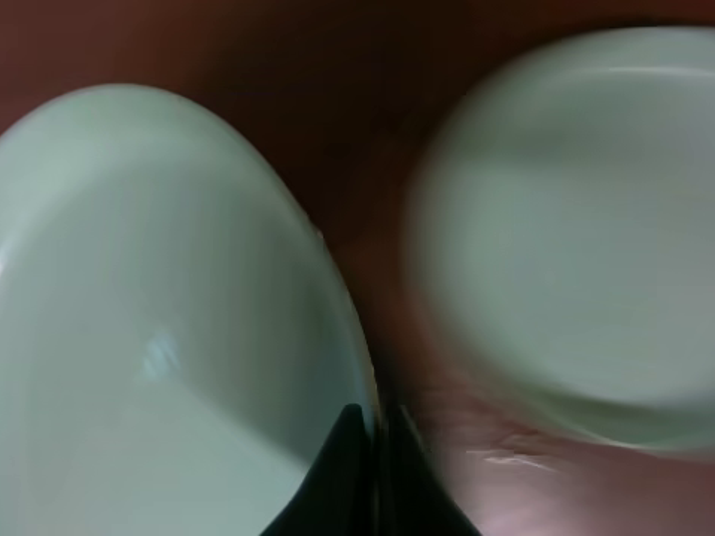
Question: Guess how far the point at (599, 152) is from the lens. Give it in cm.
Answer: It's roughly 23.1 cm from the lens.

Question: Given 40 cm, is the point at (178, 66) nearer the camera than that?
Answer: yes

Question: Compute the depth of the point at (6, 163) in camera coordinates. Give it in cm.
Answer: About 15.0 cm from the camera.

Question: How far from the camera would you say the point at (256, 70) is? Give it in cm.
Answer: That's 28.8 cm.

Question: Determine whether the point at (531, 160) or the point at (178, 271) is closer to the camera.
Answer: The point at (178, 271) is closer to the camera.

Question: Camera-to-point at (230, 87) range? Give it in cm.
Answer: It's about 29.3 cm away.

Question: How far are the point at (230, 87) and the point at (256, 70) from each other? Give it in cm.
Answer: It comes to 2.0 cm.

